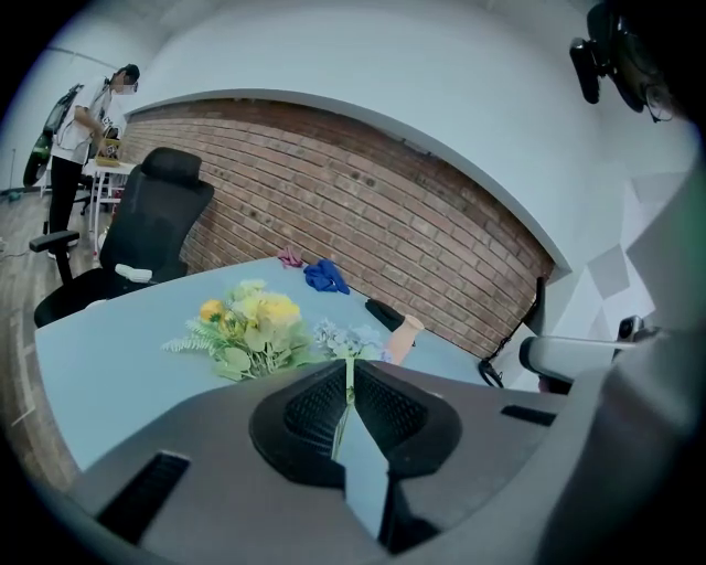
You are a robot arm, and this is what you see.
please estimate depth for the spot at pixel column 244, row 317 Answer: 18.7 cm.
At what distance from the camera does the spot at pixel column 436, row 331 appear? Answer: 73.1 cm.
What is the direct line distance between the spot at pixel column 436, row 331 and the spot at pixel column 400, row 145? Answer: 85.9 cm.
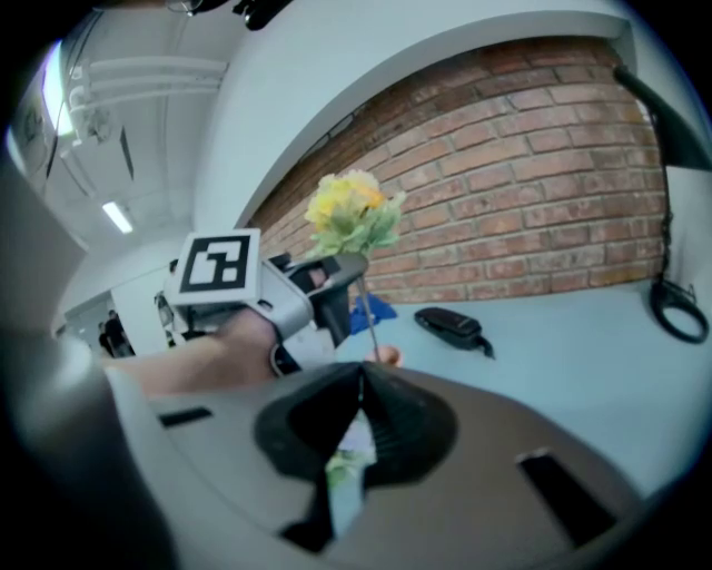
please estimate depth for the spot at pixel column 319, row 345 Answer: 12.8 cm.
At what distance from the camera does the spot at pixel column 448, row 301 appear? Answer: 48.0 cm.
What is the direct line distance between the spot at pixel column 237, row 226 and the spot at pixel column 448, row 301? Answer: 137.0 cm.
